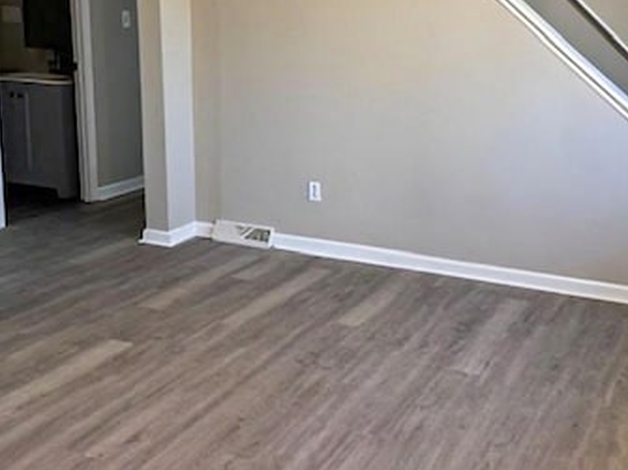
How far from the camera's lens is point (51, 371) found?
3.18 meters

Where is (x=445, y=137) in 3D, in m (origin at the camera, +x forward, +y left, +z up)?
(4.09, -0.68, 0.50)

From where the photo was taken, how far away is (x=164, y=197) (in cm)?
470

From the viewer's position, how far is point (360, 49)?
13.7 feet

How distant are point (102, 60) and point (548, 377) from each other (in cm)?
376

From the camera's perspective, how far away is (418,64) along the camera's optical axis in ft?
13.3

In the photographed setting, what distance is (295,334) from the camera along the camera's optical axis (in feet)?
11.5

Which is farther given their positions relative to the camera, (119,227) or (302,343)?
(119,227)

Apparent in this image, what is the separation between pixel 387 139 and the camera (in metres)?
4.24

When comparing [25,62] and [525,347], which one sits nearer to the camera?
[525,347]

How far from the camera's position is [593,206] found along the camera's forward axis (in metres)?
3.85

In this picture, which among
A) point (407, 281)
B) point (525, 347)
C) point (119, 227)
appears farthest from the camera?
point (119, 227)

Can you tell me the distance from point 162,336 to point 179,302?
1.30ft

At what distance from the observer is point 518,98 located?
3865 millimetres

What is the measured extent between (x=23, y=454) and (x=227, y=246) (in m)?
2.24

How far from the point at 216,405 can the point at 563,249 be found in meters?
1.97

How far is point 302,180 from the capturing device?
14.9ft

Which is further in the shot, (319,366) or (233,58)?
(233,58)

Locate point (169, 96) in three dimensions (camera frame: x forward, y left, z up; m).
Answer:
(4.58, 0.82, 0.79)

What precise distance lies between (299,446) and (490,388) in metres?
0.80

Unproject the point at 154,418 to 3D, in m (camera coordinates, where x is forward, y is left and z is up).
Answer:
(2.83, 0.54, -0.62)

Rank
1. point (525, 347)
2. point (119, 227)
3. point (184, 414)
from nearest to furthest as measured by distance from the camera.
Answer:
point (184, 414) < point (525, 347) < point (119, 227)

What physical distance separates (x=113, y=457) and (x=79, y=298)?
1.46 metres
